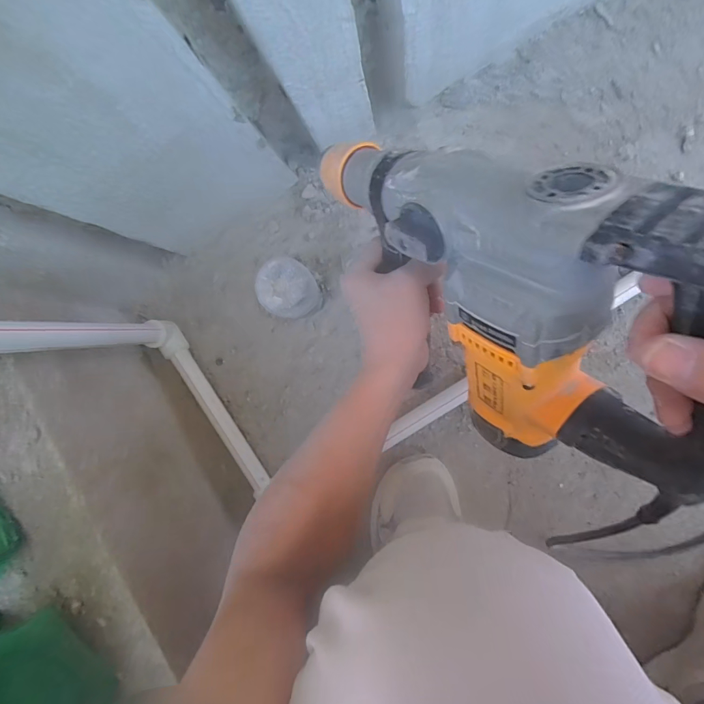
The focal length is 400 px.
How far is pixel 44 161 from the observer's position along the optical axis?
0.288m

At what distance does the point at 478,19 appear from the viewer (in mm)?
402

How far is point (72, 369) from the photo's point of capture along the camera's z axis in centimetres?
41.3

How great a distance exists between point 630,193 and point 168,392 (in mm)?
545

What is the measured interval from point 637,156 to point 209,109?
0.478m

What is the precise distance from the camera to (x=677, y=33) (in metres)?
0.460

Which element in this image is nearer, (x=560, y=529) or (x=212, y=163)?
(x=212, y=163)

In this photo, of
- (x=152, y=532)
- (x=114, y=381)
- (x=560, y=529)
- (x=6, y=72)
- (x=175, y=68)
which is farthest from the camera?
(x=560, y=529)

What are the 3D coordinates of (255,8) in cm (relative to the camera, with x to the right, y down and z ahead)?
(-6.4, -23.0, 26.9)

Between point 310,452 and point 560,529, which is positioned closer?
point 310,452

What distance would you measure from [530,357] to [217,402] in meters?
0.418

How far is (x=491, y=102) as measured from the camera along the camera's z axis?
49.3 centimetres

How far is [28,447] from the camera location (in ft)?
1.181

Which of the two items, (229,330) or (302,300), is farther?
(229,330)

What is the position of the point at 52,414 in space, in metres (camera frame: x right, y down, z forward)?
(-0.272, 0.057, 0.366)

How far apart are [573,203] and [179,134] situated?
0.310 meters

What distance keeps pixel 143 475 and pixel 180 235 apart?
0.283 metres

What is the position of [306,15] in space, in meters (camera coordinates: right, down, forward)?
(-0.033, -0.241, 0.289)

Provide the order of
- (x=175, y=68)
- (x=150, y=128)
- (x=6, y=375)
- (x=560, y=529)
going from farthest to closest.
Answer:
(x=560, y=529)
(x=6, y=375)
(x=150, y=128)
(x=175, y=68)

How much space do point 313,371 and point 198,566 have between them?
0.860 feet

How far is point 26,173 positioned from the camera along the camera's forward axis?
0.289m

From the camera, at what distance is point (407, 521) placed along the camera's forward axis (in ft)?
1.600

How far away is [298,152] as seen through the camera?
0.509 meters
